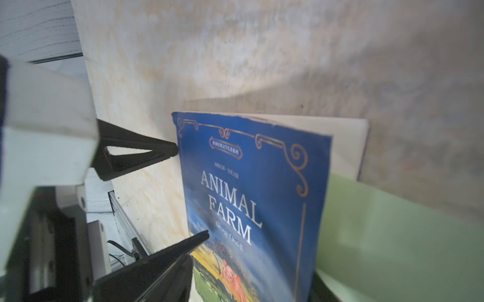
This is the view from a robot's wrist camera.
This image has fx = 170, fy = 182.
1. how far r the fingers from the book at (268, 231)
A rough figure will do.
20 mm
